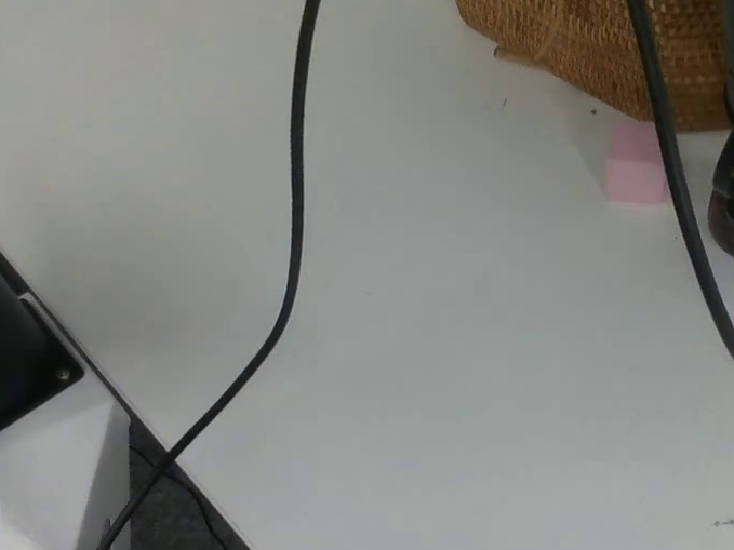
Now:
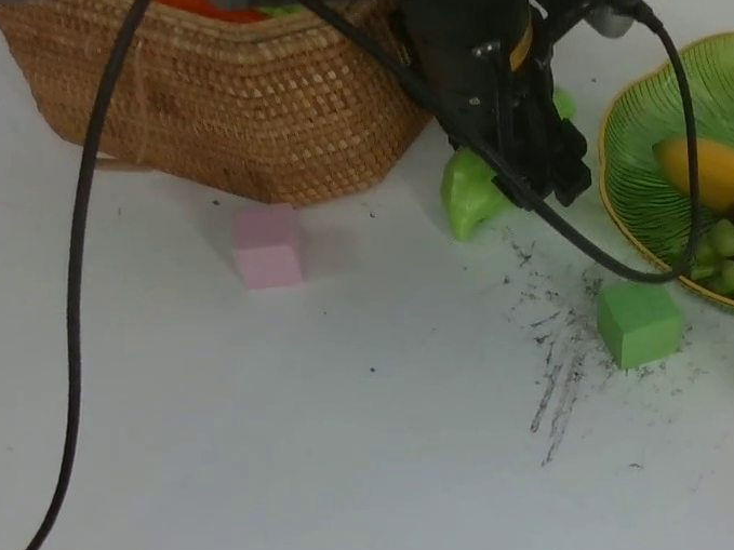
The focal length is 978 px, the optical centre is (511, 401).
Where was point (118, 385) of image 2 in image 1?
[474, 261]
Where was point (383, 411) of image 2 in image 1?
[714, 345]
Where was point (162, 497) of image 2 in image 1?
[493, 372]
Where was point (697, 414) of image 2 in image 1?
out of view
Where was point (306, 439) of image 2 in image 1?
[634, 353]
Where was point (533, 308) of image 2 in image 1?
out of view
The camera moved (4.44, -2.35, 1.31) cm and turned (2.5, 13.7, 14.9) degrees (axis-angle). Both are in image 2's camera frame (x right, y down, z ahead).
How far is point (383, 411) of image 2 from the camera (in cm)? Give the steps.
Match in image 1: (714, 345)
Lens distortion: small
With the camera's turn undone = (714, 345) rotated by (-2.5, -13.7, -14.9) degrees = (464, 369)
Parallax in x = 464 - 383 = 81 px
Pixels from centre = 464 - 511 = -47 px
Depth = (focal length · move right - pixels from centre · move ahead) / parallax = (978 · 4.44 - (-47) · 1.31) / 81 = (4342.32 - (-61.57)) / 81 = 4403.89 / 81 = 54.4 cm
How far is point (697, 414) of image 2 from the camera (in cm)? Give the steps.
Match in image 1: out of view, so can't triangulate
Depth by eye ≈ 53.1 cm
